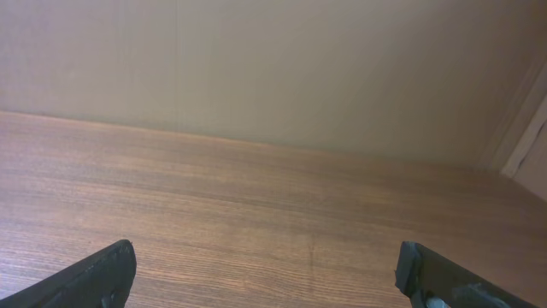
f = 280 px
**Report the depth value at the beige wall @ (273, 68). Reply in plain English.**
Looking through the camera, the beige wall @ (273, 68) is about 58.9 cm away.

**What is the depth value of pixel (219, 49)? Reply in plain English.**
The camera sees pixel (219, 49) at a depth of 57.5 cm.

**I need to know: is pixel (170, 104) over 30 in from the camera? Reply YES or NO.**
NO

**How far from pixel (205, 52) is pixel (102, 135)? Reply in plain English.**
The vector from pixel (102, 135) to pixel (205, 52) has a length of 28.1 cm.

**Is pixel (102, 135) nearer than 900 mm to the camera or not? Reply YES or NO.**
YES

